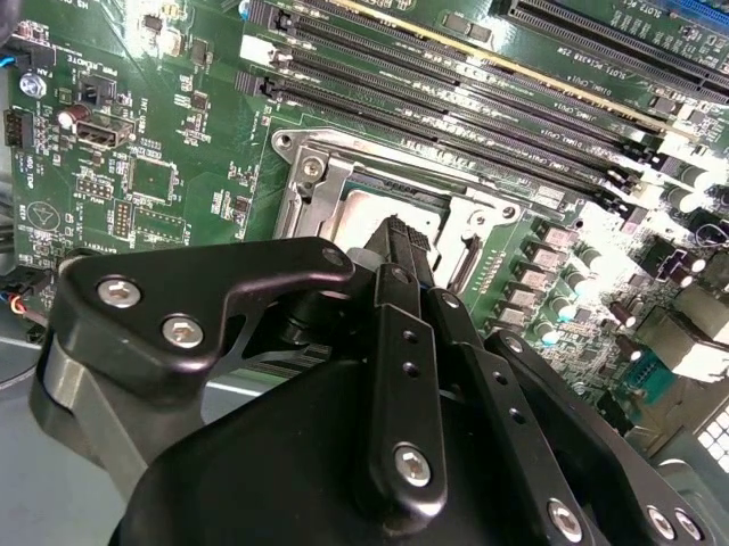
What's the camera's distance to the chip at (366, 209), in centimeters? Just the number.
17.4
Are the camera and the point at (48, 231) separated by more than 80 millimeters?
Yes
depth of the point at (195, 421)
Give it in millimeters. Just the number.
70
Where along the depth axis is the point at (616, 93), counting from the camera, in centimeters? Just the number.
16.4
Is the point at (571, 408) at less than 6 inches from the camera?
Yes
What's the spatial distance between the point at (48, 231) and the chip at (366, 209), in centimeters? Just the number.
13.0
